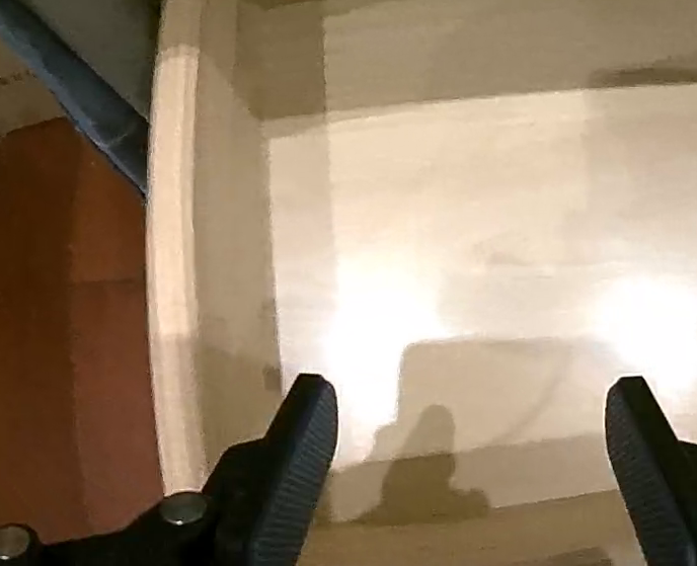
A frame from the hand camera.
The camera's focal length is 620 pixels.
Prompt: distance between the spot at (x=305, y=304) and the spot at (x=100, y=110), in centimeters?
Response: 11.2 cm

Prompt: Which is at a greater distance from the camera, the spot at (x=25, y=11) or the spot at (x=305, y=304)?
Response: the spot at (x=305, y=304)

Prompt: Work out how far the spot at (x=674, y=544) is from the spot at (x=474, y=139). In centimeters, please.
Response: 19.7 cm

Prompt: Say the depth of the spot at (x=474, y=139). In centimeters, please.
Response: 24.3 cm

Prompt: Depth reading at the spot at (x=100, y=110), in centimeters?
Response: 22.5 cm

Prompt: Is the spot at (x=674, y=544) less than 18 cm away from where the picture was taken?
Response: yes

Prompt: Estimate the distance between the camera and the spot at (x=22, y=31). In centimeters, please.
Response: 16.1 cm

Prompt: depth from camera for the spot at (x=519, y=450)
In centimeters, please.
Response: 22.4 cm

